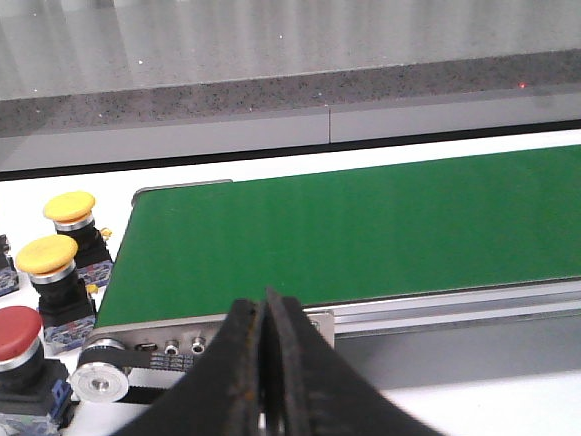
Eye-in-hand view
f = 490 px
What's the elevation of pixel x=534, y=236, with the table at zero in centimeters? It's 7.3 centimetres up.
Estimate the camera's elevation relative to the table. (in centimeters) It's 25.6 centimetres up.
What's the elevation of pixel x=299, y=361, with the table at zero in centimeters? It's 19.1 centimetres up.
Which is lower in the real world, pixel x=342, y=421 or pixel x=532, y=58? It's pixel x=532, y=58.
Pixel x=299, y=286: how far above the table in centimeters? Its height is 7.2 centimetres.
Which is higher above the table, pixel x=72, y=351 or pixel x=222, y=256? Pixel x=222, y=256 is higher.
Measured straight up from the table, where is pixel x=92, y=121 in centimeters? Its height is 6.2 centimetres.
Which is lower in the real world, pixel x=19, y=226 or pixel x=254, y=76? Pixel x=19, y=226 is lower.
